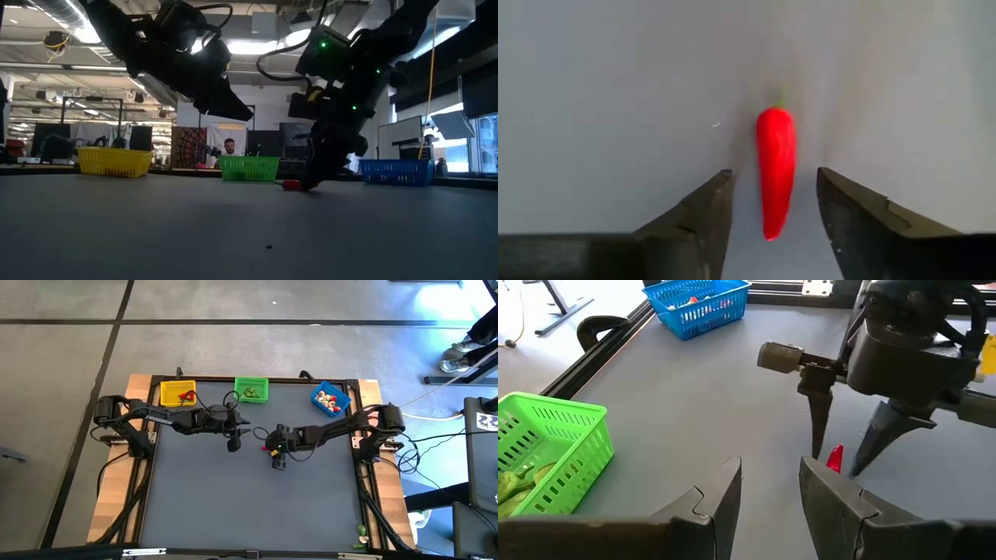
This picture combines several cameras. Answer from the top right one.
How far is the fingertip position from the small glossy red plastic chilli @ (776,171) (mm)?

7

